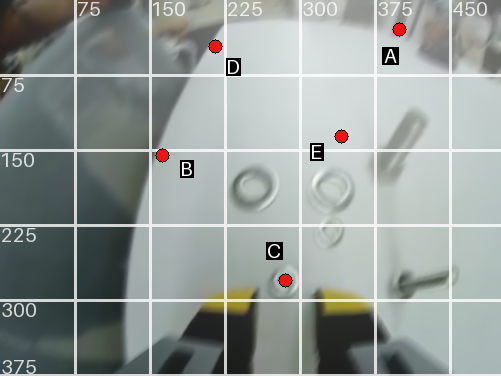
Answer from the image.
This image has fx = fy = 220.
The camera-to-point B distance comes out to 19.9 cm.
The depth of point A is 46.7 cm.
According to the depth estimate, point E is 18.7 cm from the camera.
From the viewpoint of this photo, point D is 30.8 cm away.
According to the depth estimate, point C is 13.4 cm from the camera.
